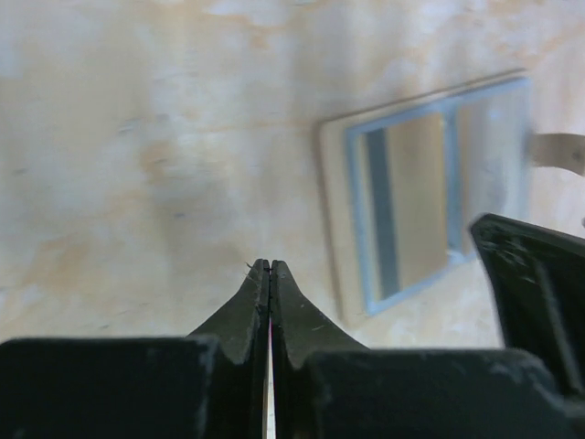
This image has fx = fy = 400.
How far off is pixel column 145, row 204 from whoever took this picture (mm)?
It's about 139 millimeters away.
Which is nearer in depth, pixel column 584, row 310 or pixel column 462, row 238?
Pixel column 584, row 310 is nearer.
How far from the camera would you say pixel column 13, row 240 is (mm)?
Approximately 119 millimeters.
